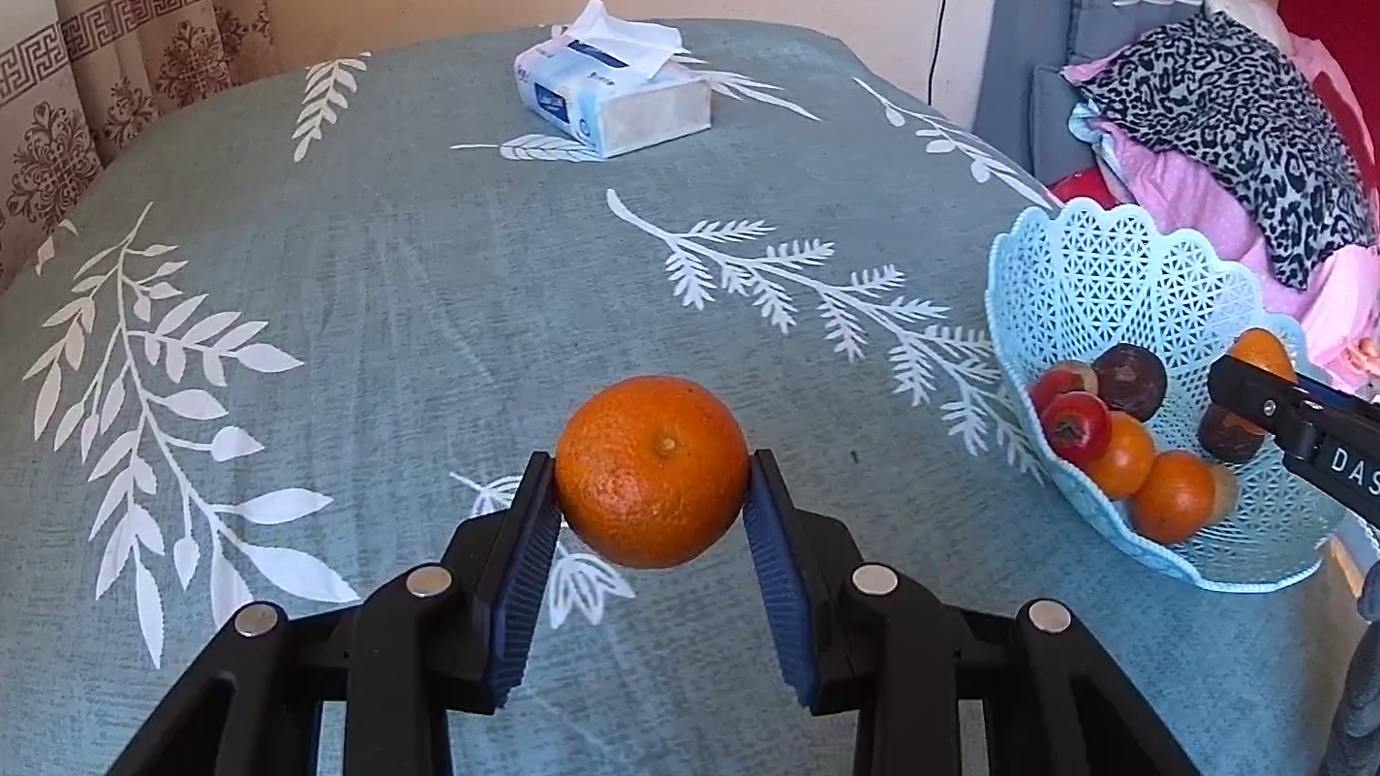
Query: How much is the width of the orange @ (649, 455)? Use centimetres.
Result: 3.6
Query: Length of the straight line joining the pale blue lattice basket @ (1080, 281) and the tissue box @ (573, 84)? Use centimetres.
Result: 32.5
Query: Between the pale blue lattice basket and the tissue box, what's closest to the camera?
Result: pale blue lattice basket
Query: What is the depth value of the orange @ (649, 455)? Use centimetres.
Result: 10.5
